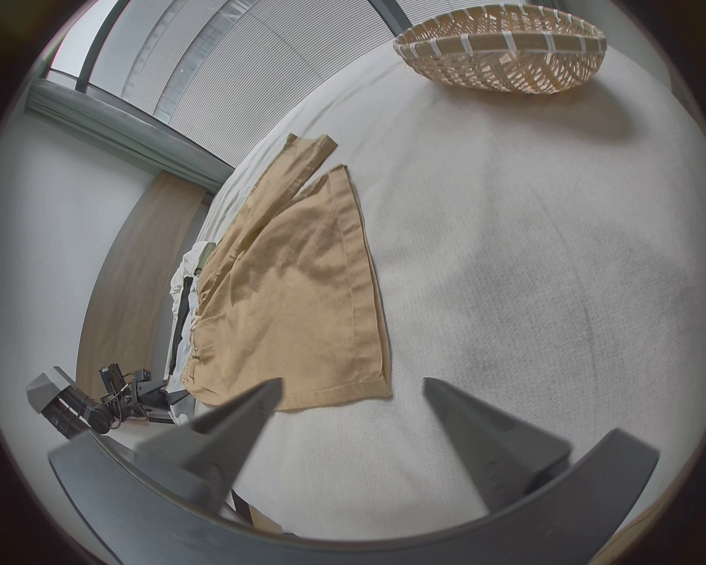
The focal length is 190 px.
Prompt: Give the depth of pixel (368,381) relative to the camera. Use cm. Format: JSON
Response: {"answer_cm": 12.5}

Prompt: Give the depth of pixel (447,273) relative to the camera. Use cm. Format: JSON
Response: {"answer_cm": 11.5}

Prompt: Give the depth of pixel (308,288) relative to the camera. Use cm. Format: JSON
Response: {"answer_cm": 19.2}

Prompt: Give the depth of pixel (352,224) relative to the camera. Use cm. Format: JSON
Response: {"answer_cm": 17.7}

